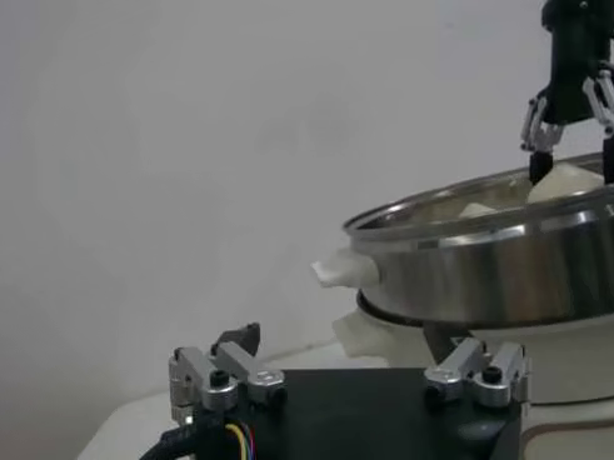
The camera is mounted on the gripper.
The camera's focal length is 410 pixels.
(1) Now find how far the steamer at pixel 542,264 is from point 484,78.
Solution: 54 cm.
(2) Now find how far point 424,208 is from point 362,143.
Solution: 22 cm.
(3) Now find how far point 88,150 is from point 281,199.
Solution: 30 cm.
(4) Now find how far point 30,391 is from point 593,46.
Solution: 87 cm.
